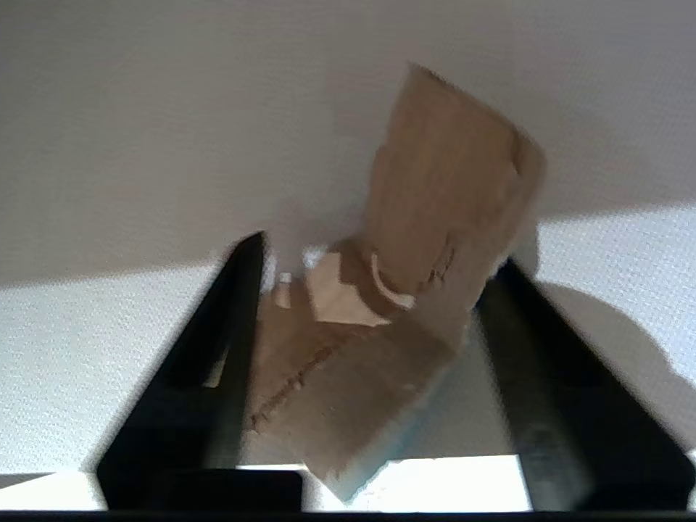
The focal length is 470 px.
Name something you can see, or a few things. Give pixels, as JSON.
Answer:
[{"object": "brown cardboard scrap", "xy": [443, 182]}]

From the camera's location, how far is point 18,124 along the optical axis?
0.165m

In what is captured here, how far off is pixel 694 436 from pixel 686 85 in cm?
10.0

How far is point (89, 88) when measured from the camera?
0.164 m

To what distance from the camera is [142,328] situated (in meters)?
0.149

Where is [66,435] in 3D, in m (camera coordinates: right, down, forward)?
(-0.092, 0.057, 0.147)

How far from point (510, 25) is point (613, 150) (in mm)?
51

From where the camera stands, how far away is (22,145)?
16.3 centimetres

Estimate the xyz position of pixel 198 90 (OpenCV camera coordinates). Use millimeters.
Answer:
(-51, -58, 159)

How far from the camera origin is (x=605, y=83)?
0.474 ft

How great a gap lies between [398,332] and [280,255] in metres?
0.044

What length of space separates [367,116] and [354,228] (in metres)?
0.037

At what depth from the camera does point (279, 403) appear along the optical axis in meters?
0.134

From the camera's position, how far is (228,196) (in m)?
0.152

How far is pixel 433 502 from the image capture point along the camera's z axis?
13.4cm
